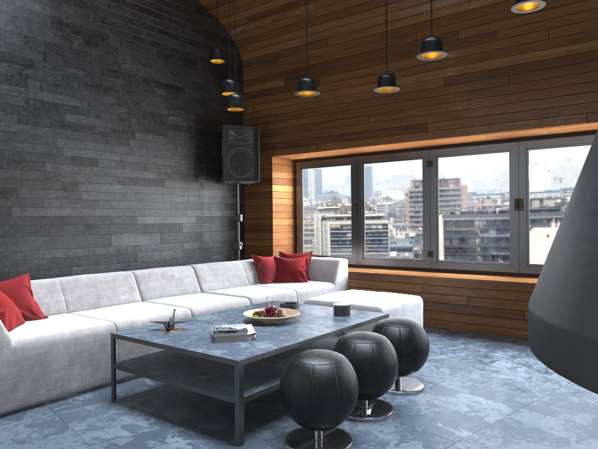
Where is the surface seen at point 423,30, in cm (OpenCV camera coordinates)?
(131, -203, 544)

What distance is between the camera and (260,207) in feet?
22.5

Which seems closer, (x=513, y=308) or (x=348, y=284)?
(x=513, y=308)

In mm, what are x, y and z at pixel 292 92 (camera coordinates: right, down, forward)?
(-77, -1638, 6495)

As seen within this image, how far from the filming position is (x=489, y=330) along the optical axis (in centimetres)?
505

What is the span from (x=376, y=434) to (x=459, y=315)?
2.78m

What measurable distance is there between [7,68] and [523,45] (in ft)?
15.4

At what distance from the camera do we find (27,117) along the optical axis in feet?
15.6

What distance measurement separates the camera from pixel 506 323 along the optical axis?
4.95 metres

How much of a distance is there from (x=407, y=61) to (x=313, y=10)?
1.32m

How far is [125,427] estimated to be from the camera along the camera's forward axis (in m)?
2.85

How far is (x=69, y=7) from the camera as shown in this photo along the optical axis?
5063 millimetres

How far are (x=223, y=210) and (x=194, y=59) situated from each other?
190 cm

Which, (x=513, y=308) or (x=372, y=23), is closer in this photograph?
(x=513, y=308)

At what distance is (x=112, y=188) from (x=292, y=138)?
2.27 metres

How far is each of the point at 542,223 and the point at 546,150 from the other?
728 mm

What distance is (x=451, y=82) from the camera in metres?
5.26

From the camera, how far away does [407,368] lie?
3336 millimetres

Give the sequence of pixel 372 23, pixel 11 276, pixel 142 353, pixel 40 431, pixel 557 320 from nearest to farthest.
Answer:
pixel 557 320 → pixel 40 431 → pixel 142 353 → pixel 11 276 → pixel 372 23

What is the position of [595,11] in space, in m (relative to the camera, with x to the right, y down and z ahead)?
(2.57, -1.83, 4.47)

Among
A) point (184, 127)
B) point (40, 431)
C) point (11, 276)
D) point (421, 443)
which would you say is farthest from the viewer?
point (184, 127)

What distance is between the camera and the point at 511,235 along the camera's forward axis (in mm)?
5363

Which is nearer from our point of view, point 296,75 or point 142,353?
point 142,353
